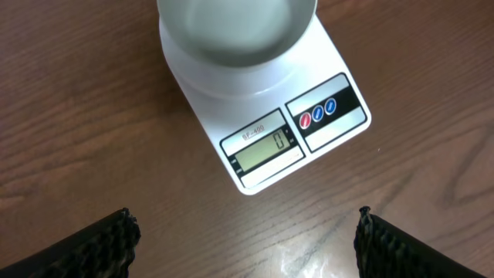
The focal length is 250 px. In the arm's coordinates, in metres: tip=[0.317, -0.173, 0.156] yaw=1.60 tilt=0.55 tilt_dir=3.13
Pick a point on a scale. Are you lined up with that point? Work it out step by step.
Scale: pixel (294, 111)
Spot straight below the gripper: (244, 188)
Gap right in the image ≈ 0.048 m
Gap up in the image ≈ 0.075 m
Image right, in the arm's axes = (cos(yaw), sin(yaw)) = (cos(1.60), sin(1.60)) = (-0.029, 1.000)
Image up, in the arm's axes = (-sin(yaw), cos(yaw)) = (-1.000, -0.029)
Move = gap right · image right + gap up · image up = 0.048 · (-0.029, 1.000) + 0.075 · (-1.000, -0.029) = (-0.076, 0.046) m
New position = tip + move = (0.317, -0.173) + (-0.076, 0.046) = (0.241, -0.127) m
Length of the move = √((-0.076)² + 0.046²) = 0.089 m
Lined up (within 0.02 m)? 0.089 ≥ 0.02, so no
